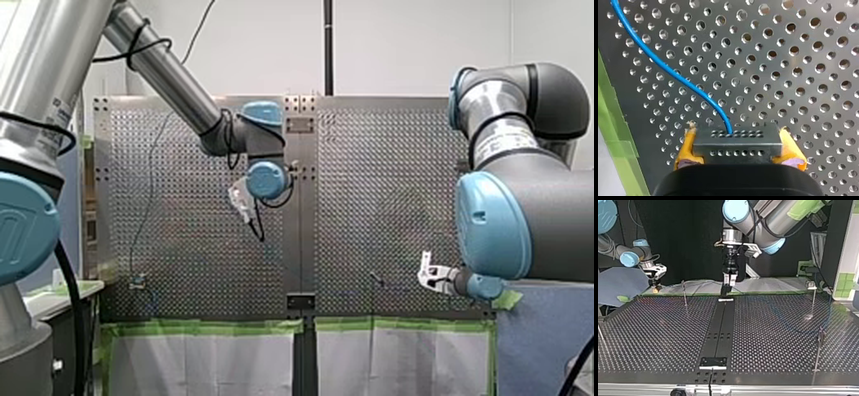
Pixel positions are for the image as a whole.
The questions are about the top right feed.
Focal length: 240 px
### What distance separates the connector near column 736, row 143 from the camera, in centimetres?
11.2

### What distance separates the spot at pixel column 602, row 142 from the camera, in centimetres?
32.6

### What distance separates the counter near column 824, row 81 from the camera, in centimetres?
22.7

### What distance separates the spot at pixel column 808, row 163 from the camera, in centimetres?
26.4

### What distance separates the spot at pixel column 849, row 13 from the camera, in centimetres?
20.1

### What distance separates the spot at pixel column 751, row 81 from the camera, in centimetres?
24.4

